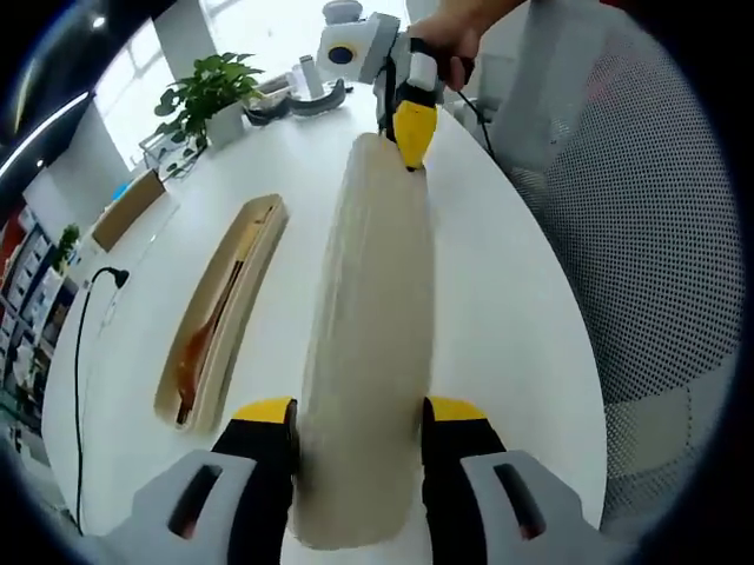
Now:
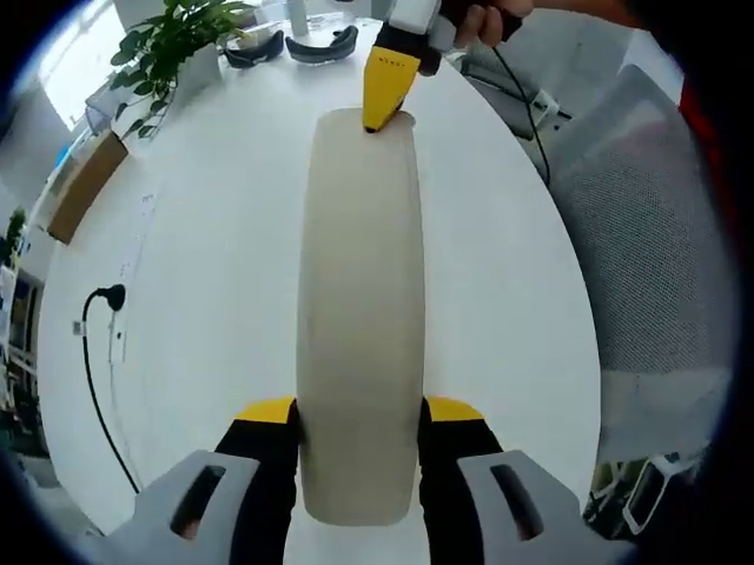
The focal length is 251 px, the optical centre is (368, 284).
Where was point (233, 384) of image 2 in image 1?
[155, 329]
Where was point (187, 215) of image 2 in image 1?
[181, 226]
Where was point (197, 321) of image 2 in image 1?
[157, 289]
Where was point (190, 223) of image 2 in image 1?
[180, 230]
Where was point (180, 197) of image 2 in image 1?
[182, 215]
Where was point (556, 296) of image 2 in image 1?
[487, 256]
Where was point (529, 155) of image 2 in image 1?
[481, 145]
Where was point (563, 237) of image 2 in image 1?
[510, 199]
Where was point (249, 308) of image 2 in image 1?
[185, 277]
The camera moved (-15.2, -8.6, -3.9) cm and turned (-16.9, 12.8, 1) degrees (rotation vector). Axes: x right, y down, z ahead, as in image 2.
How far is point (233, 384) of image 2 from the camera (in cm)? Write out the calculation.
Match in image 1: (155, 329)
Lens distortion: too large to triangulate
Depth ≈ 18.5 cm
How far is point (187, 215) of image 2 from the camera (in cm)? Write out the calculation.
Match in image 1: (181, 226)
Lens distortion: too large to triangulate
Depth ≈ 24.8 cm
